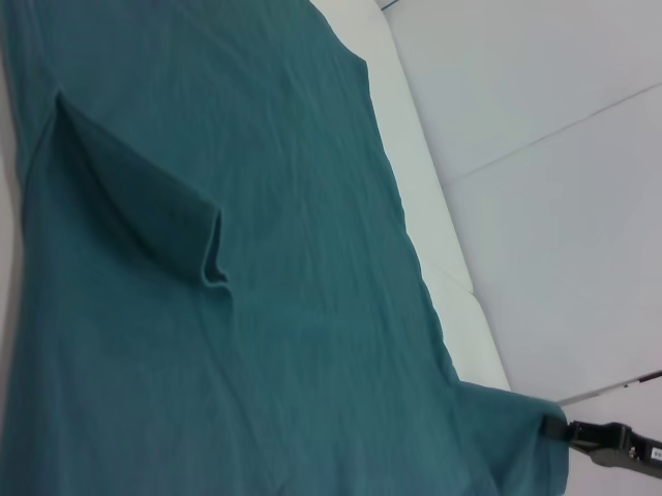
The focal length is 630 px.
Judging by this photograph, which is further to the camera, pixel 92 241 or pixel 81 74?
pixel 81 74

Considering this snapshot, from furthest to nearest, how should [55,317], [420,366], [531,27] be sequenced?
[531,27] > [420,366] > [55,317]

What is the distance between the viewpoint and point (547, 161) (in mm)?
936

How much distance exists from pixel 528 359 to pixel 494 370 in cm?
6.5

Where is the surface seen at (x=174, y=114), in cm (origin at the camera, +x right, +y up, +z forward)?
(-9.0, 8.3, 37.9)

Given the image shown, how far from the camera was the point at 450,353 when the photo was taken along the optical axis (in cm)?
68.6

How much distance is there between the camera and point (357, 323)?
491 mm

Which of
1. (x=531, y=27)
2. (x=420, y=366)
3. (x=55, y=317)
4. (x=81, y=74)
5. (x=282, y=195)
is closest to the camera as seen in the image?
(x=55, y=317)

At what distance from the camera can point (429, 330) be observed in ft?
2.076

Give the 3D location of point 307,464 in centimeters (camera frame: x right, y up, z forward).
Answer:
(-0.9, -11.8, 35.1)

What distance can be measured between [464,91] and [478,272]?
314 mm

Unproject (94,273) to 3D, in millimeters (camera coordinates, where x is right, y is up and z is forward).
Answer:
(-95, -9, 262)

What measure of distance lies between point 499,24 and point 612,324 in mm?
527

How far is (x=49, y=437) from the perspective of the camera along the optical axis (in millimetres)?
211

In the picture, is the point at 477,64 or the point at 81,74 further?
the point at 477,64

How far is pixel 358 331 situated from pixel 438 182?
57.5 centimetres

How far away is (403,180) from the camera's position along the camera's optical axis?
81.8 centimetres

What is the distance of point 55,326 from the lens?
0.233 m

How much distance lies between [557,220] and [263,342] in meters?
0.663

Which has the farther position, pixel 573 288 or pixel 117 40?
pixel 573 288

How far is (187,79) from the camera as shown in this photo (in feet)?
1.350

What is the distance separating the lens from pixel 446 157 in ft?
3.391

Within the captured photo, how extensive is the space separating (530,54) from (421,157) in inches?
9.55
